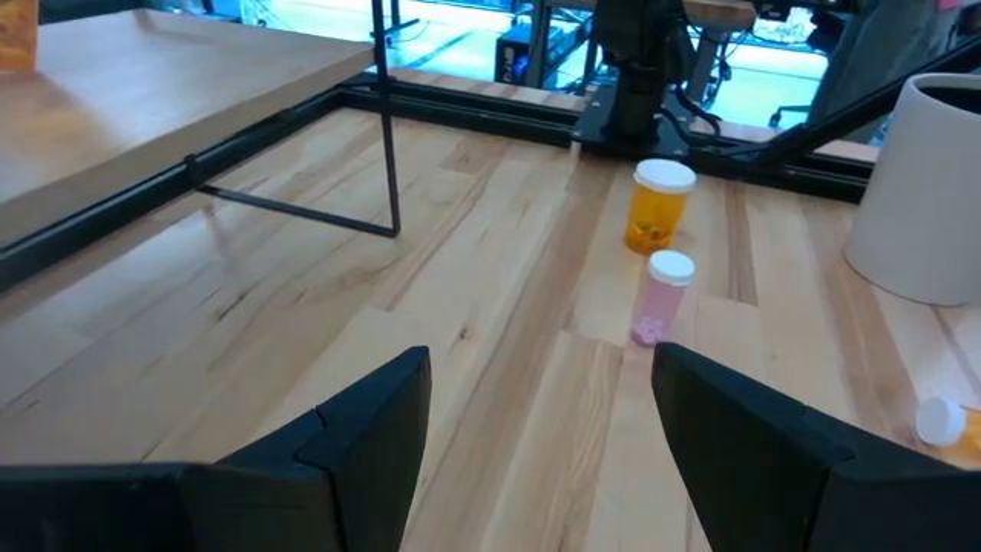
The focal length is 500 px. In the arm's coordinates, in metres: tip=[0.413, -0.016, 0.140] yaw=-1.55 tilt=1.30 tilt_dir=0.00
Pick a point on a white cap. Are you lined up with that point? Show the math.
White cap: at (662, 175)
Spot straight below the gripper: below the image
Offset right in the image: about 0.123 m
Offset up in the image: about 0.280 m
Image right, in the arm's axes = (cos(yaw), sin(yaw)) = (cos(-1.55), sin(-1.55)) = (0.021, -1.000)
Image up, in the arm's axes = (-sin(yaw), cos(yaw)) = (1.000, 0.021)
Move = offset right * image right + offset up * image up = 0.123 * (0.021, -1.000) + 0.280 * (1.000, 0.021) = (0.283, -0.117) m
Target = tip + move = (0.413, -0.016) + (0.283, -0.117) = (0.696, -0.133) m
Distance to move = sqrt(0.283^2 + (-0.117)^2) = 0.306 m
Lined up (within 0.02 m)? 0.306 >= 0.02, so no
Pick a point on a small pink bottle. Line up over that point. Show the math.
Small pink bottle: at (669, 262)
Spot straight below the gripper: below the image
Offset right in the image: about 0.099 m
Offset up in the image: about 0.168 m
Image right, in the arm's axes = (cos(yaw), sin(yaw)) = (cos(-1.55), sin(-1.55)) = (0.021, -1.000)
Image up, in the arm's axes = (-sin(yaw), cos(yaw)) = (1.000, 0.021)
Move = offset right * image right + offset up * image up = 0.099 * (0.021, -1.000) + 0.168 * (1.000, 0.021) = (0.170, -0.095) m
Target = tip + move = (0.413, -0.016) + (0.170, -0.095) = (0.583, -0.111) m
Distance to move = sqrt(0.170^2 + (-0.095)^2) = 0.195 m
Lined up before moving (within 0.02 m)? 0.195 >= 0.02, so no
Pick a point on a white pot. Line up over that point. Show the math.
White pot: at (914, 239)
Spot straight below the gripper: below the image
Offset right in the image: about 0.304 m
Offset up in the image: about 0.234 m
Image right, in the arm's axes = (cos(yaw), sin(yaw)) = (cos(-1.55), sin(-1.55)) = (0.021, -1.000)
Image up, in the arm's axes = (-sin(yaw), cos(yaw)) = (1.000, 0.021)
Move = offset right * image right + offset up * image up = 0.304 * (0.021, -1.000) + 0.234 * (1.000, 0.021) = (0.240, -0.299) m
Target = tip + move = (0.413, -0.016) + (0.240, -0.299) = (0.653, -0.315) m
Distance to move = sqrt(0.240^2 + (-0.299)^2) = 0.383 m
Lined up before moving (within 0.02 m)? 0.383 >= 0.02, so no
